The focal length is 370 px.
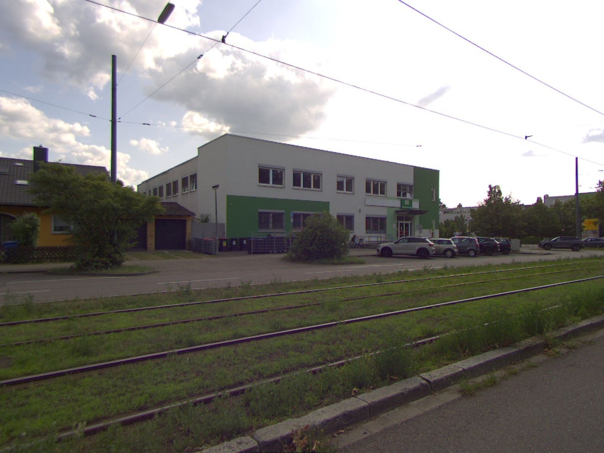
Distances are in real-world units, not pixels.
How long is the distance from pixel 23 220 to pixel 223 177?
1432 centimetres

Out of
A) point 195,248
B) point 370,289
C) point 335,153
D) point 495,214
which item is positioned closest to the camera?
point 370,289

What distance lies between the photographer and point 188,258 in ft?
69.3

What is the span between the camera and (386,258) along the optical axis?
23.9m

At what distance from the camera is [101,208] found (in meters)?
16.6

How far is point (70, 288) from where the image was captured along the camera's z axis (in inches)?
395

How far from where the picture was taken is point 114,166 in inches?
816

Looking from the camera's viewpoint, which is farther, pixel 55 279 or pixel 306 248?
pixel 306 248

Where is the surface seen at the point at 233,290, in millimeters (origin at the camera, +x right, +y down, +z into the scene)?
(-1730, 1545, 9323)

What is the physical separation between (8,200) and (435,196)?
43156 mm

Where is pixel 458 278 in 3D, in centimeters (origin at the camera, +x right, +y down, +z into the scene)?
(505, 161, 1212)

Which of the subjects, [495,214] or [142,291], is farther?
[495,214]

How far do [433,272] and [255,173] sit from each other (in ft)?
69.5

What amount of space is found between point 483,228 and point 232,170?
36148 millimetres

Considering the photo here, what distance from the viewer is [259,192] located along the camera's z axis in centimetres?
3217

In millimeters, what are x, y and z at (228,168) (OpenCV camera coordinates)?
(-6037, -4592, 30414)

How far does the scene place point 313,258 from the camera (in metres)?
21.4

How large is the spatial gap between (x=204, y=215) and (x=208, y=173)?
11.9ft

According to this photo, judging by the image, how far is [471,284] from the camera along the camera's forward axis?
1060 centimetres

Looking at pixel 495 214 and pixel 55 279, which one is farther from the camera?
pixel 495 214

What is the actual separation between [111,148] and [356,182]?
81.4 feet

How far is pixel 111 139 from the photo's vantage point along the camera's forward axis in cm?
2060

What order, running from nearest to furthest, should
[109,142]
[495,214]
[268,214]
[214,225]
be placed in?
[109,142] → [214,225] → [268,214] → [495,214]
